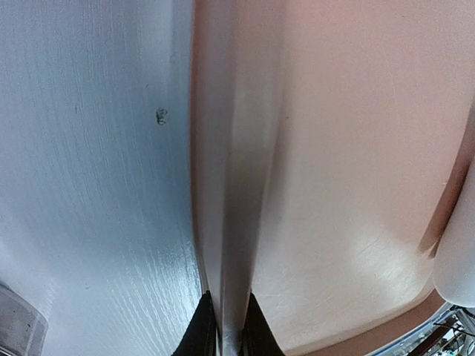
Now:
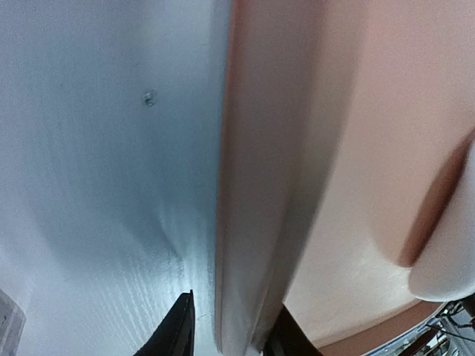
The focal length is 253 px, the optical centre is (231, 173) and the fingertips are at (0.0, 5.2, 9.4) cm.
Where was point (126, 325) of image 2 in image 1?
[146, 328]
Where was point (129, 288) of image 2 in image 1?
[148, 293]
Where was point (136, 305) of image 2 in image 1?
[156, 309]
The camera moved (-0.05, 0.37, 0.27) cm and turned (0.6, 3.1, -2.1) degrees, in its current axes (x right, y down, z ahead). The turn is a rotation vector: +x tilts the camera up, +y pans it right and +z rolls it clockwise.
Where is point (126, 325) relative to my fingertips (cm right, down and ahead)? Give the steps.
In image 1: (146, 328)
Lens distortion: too large to triangulate
Depth ≈ 11.5 cm
Right of the camera ≈ -5.8 cm
Down from the camera ≈ 8.5 cm
From the fingertips = (right, down, depth) − fingertips = (-5.8, 8.5, 11.5) − (0.0, 5.2, 9.4) = (-5.8, 3.3, 2.1) cm
Would the fingertips close on that exact spot? no
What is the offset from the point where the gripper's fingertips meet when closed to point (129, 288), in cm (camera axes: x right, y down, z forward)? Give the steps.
In image 1: (148, 293)
Lens distortion: too large to triangulate
Depth ≈ 9.8 cm
Right of the camera ≈ -4.5 cm
Down from the camera ≈ 5.1 cm
From the fingertips = (right, down, depth) − fingertips = (-4.5, 5.1, 9.8) − (0.0, 5.2, 9.4) = (-4.5, -0.1, 0.4) cm
Would the fingertips close on that exact spot? maybe
